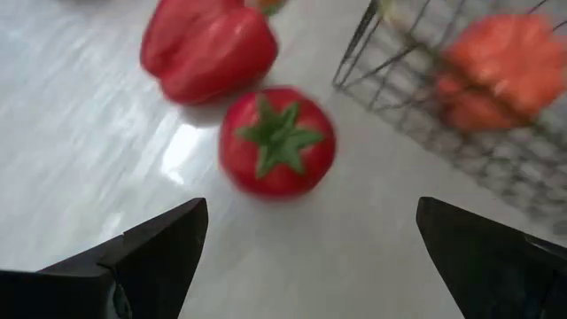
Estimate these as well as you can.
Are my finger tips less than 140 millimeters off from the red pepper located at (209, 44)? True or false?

True.

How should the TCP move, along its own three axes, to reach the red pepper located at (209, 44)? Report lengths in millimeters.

Left by 49 millimeters, up by 62 millimeters and forward by 60 millimeters.

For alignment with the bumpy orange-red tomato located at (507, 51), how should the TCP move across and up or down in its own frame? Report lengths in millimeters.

Right by 144 millimeters and up by 61 millimeters.

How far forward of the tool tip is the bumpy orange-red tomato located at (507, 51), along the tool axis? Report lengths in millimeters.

118 millimeters.

